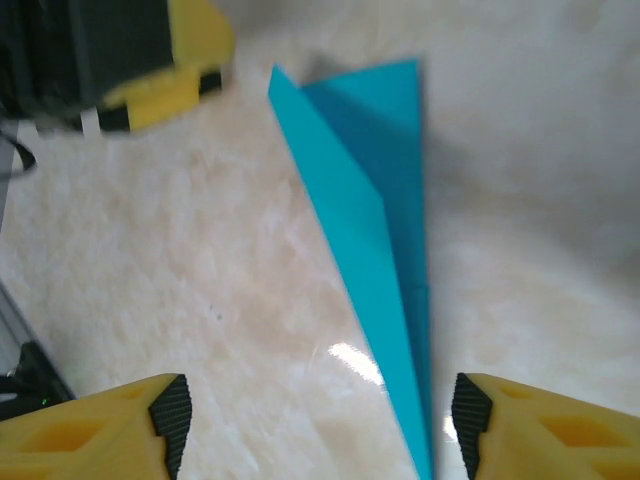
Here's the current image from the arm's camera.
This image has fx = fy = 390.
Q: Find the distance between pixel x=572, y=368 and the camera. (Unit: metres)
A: about 0.142 metres
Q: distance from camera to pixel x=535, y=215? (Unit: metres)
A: about 0.150 metres
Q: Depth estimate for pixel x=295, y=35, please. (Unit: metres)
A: about 0.223 metres
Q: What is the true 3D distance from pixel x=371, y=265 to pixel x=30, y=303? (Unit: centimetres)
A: about 45.9 centimetres
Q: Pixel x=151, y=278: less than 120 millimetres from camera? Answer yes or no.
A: no
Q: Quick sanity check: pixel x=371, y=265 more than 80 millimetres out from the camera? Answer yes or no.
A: yes
